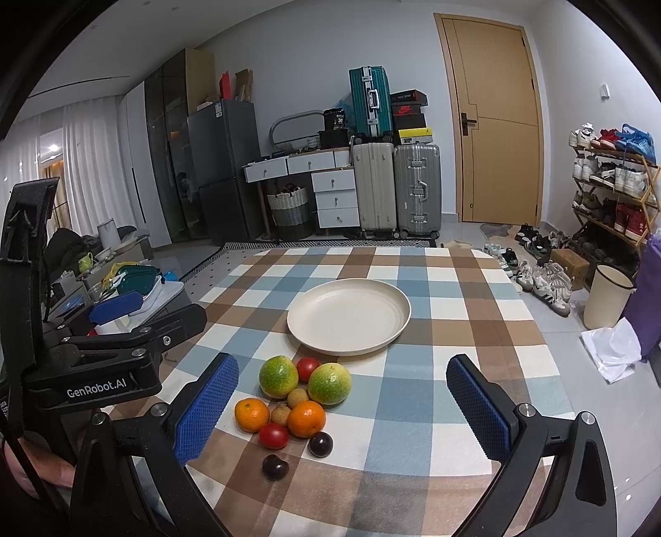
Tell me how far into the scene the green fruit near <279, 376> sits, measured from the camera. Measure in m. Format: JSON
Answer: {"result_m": 0.27}
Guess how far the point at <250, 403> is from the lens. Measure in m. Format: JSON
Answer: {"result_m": 0.25}
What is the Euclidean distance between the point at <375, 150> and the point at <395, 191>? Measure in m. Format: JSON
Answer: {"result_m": 0.41}
